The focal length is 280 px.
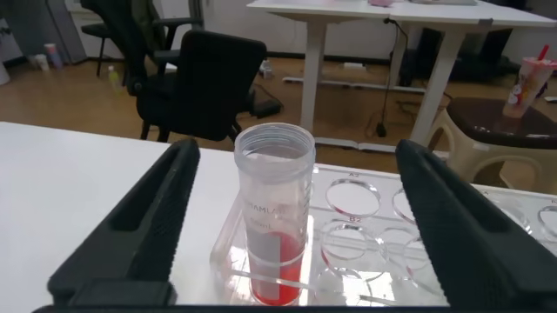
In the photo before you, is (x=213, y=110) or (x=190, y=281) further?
(x=213, y=110)

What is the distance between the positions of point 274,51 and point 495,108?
7.852 ft

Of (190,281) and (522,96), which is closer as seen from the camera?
(190,281)

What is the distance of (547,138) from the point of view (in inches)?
32.35

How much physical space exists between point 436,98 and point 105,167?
141.6cm

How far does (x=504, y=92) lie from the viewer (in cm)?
230.1

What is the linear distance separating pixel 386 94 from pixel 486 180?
3.919 ft

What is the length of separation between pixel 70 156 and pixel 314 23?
1.202 m

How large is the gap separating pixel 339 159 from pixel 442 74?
2.018 ft

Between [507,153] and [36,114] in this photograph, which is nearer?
[507,153]

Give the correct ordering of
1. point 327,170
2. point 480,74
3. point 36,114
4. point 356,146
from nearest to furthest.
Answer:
point 327,170, point 356,146, point 36,114, point 480,74

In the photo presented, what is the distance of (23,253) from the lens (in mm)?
206

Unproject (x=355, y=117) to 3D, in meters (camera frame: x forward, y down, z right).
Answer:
(1.909, -0.282, 0.534)

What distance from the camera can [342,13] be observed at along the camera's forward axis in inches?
44.73

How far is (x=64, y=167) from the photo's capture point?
289 millimetres

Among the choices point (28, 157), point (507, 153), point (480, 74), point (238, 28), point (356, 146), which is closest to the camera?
point (28, 157)

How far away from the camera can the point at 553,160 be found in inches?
33.38

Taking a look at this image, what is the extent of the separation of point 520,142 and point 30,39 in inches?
145.78

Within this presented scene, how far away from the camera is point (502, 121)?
89.5 cm

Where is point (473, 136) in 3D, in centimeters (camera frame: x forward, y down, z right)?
(87.9, -7.1, 61.7)

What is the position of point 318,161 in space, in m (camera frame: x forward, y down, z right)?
(1.504, 0.009, 0.221)

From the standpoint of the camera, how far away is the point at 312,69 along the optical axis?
4.459ft

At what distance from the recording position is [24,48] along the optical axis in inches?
106.29
